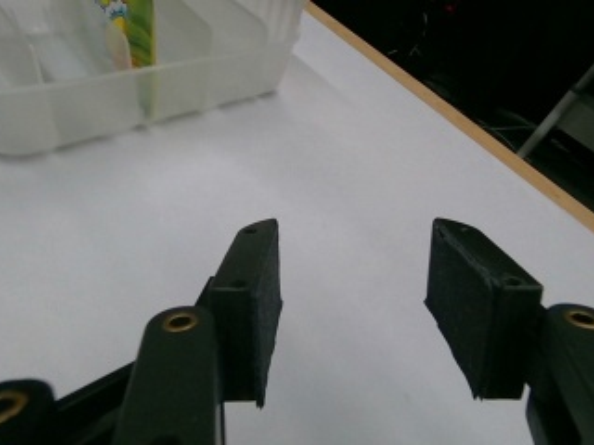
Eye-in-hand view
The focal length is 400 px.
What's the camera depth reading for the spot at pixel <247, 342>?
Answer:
74 millimeters
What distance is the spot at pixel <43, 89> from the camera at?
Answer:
206 millimeters
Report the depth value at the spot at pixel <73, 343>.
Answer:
180 millimeters
